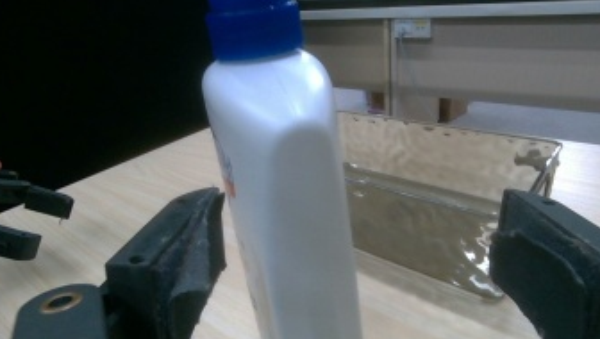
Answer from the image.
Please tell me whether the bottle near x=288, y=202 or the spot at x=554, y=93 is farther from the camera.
The spot at x=554, y=93

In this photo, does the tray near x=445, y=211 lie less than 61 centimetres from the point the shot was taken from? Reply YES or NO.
YES

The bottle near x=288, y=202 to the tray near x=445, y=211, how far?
17.6 centimetres

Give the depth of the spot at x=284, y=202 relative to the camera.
13.7 centimetres

